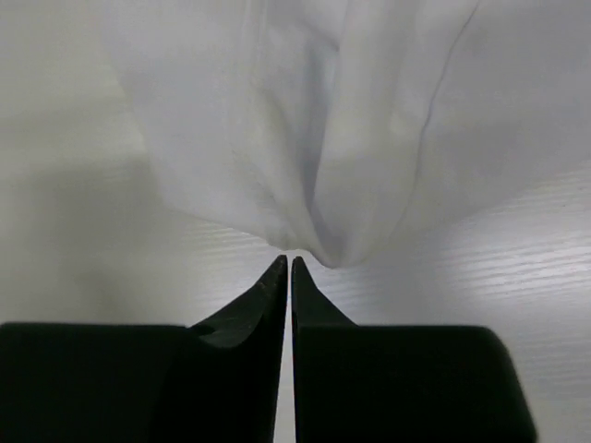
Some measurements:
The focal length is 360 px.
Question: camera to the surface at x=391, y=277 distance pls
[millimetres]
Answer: Around 191 mm.

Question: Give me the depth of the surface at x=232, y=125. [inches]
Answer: 7.0 in.

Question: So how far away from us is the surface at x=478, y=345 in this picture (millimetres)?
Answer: Roughly 34 mm from the viewpoint.

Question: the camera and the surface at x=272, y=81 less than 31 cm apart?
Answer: yes

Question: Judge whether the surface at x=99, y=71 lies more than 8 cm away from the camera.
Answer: yes

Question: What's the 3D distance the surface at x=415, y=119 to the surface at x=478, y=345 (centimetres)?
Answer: roughly 15.0 cm

